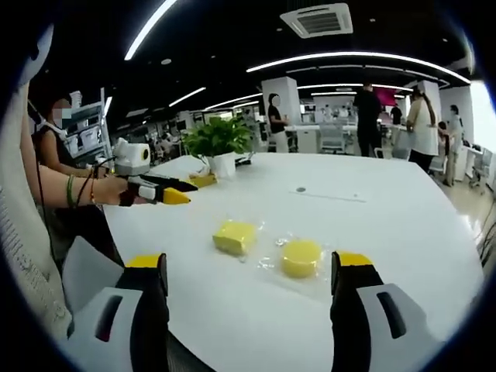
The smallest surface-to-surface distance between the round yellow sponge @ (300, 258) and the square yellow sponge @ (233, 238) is 3.6 in.
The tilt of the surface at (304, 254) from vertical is 87 degrees.
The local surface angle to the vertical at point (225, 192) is 90 degrees.
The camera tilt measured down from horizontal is 22 degrees.
